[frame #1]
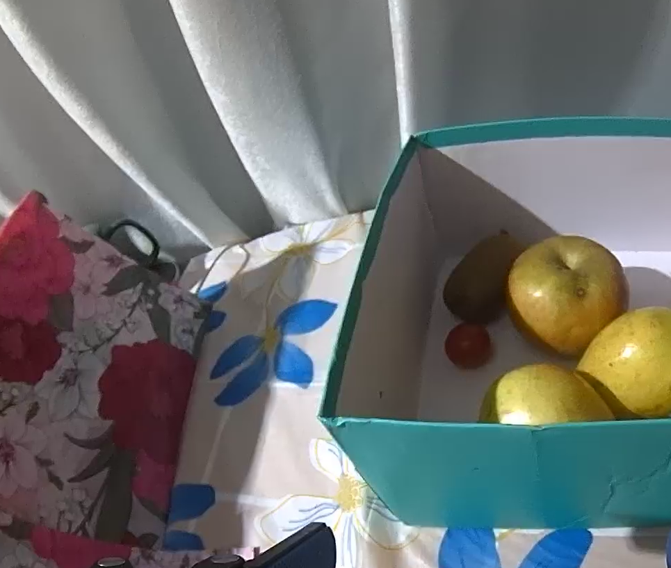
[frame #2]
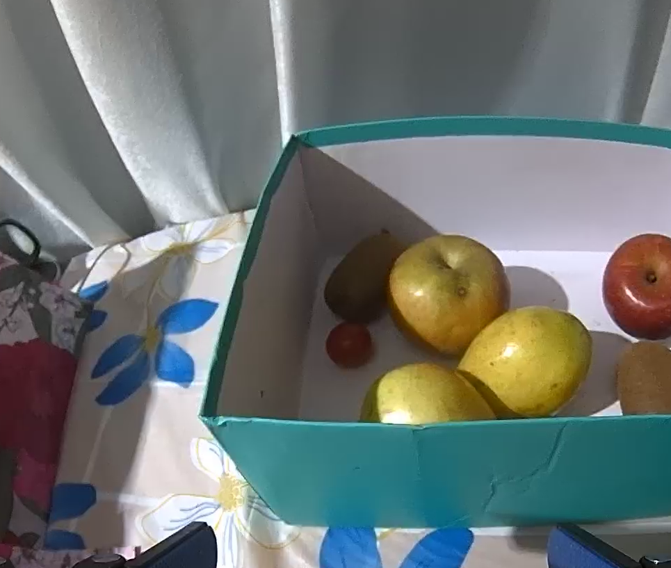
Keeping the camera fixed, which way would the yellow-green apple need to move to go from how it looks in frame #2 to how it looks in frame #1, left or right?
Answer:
right
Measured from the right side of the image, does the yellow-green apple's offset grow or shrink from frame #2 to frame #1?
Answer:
shrink
